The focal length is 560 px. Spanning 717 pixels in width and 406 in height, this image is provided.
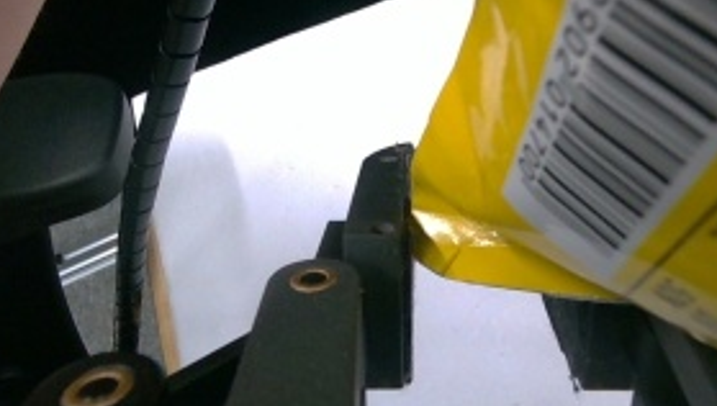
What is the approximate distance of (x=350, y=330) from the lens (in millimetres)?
65

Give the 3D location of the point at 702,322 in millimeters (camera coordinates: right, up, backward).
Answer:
(37, -13, -57)

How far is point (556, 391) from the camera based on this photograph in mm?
190

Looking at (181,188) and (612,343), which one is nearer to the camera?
(612,343)

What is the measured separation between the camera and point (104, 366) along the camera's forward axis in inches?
2.64

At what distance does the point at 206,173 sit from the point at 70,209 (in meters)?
0.08

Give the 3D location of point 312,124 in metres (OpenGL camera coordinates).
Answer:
(-0.025, 0.044, -0.312)

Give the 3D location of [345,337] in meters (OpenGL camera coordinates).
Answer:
(-0.001, -0.015, -0.064)

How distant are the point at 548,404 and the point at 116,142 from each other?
0.649 ft

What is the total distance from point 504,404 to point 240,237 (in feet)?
0.47

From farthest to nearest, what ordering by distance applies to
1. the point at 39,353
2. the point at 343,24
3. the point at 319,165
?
1. the point at 343,24
2. the point at 39,353
3. the point at 319,165

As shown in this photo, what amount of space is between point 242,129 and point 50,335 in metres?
0.15

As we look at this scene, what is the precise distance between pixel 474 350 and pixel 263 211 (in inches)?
4.89

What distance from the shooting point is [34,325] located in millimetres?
314

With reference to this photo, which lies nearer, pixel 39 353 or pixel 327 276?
pixel 327 276

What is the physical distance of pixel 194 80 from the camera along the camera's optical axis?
365mm

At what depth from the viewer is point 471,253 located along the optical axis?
0.275 ft

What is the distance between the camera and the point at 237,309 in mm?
247

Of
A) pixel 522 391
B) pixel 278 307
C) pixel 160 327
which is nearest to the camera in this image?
pixel 278 307

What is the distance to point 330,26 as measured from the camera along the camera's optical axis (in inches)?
14.67

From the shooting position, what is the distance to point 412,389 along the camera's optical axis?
20.5cm

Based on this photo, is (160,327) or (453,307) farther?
(160,327)
